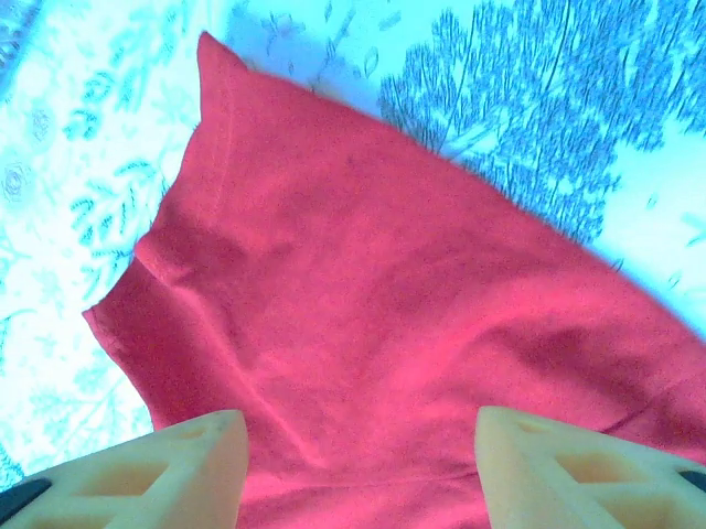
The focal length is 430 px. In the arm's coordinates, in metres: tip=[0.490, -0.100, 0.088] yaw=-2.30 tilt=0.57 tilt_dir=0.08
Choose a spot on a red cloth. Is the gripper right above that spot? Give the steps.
Red cloth: pixel (329, 283)
Where the gripper would land: (442, 349)
Error right in the image ≈ -0.045 m
Error up in the image ≈ 0.023 m
Image right, in the arm's axes = (cos(yaw), sin(yaw)) = (cos(-2.30), sin(-2.30)) = (-0.666, -0.746)
Image up, in the arm's axes = (-sin(yaw), cos(yaw)) = (0.746, -0.666)
Move = error right * image right + error up * image up = -0.045 * (-0.666, -0.746) + 0.023 * (0.746, -0.666) = (0.047, 0.018) m
Goal = tip + move = (0.490, -0.100) + (0.047, 0.018) = (0.537, -0.082) m
Distance to move = sqrt(0.047^2 + 0.018^2) = 0.050 m
Lined up (within 0.02 m)? 0.050 >= 0.02, so no
